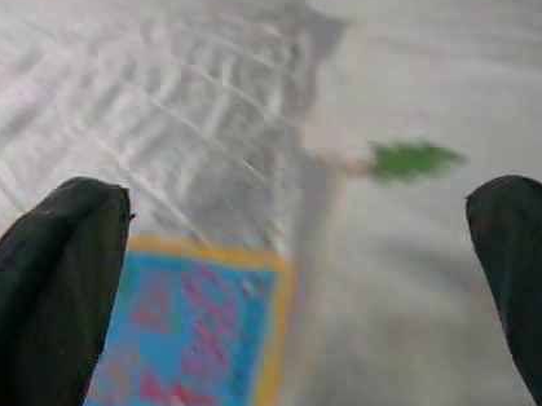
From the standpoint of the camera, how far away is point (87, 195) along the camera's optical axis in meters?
0.086

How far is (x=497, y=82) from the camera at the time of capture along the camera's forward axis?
28.3 centimetres

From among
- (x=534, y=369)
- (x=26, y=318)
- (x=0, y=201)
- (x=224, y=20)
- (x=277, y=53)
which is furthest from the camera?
(x=224, y=20)

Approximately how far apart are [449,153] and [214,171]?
0.892ft

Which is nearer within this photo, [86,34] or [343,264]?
[343,264]

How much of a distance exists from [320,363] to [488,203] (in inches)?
5.75

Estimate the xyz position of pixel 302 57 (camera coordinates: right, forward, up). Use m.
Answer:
(0.044, 0.719, 0.202)

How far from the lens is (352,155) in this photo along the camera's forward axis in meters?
0.280

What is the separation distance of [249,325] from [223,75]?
40.3cm

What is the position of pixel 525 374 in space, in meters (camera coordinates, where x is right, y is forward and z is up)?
(0.042, 0.089, -0.028)

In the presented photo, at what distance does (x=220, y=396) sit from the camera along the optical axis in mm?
303

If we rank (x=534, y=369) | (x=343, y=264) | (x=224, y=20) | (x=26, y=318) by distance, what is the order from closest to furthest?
(x=26, y=318) < (x=534, y=369) < (x=343, y=264) < (x=224, y=20)

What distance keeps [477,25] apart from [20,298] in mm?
351

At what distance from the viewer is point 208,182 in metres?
0.472

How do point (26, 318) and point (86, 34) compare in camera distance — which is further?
point (86, 34)

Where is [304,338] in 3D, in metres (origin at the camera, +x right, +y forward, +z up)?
(0.015, 0.238, -0.060)

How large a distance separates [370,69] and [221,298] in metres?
0.184

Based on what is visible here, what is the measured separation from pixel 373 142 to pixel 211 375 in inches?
6.42

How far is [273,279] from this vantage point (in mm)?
378

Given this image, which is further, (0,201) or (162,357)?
(0,201)

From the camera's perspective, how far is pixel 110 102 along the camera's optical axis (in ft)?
1.950

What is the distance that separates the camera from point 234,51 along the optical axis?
72.9cm

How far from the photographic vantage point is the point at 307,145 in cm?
34.8
